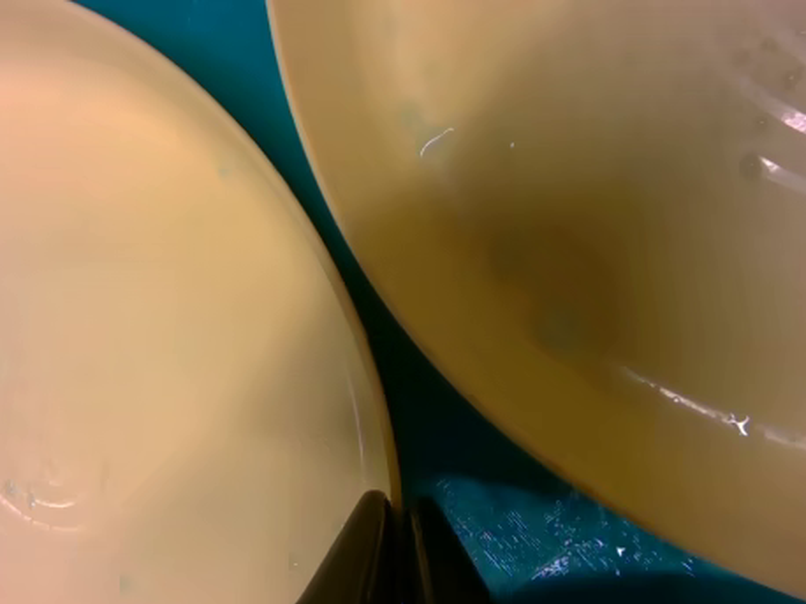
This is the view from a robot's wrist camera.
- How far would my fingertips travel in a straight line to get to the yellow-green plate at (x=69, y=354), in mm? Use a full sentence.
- Measured at the fingertips, my distance to the yellow-green plate at (x=69, y=354) is 85 mm.
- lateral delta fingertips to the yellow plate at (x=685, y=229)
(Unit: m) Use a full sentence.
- Taken left-right from the claw, the yellow plate at (x=685, y=229) is located 0.046 m to the right.
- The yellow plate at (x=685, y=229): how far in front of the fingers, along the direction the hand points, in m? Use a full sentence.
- Along where the gripper points, the separation between its tips and the yellow plate at (x=685, y=229) is 0.015 m.
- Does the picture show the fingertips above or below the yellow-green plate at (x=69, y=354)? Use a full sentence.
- The fingertips appear below the yellow-green plate at (x=69, y=354) in the picture.
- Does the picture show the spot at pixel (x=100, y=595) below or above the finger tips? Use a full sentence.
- The spot at pixel (x=100, y=595) appears below the finger tips in the picture.
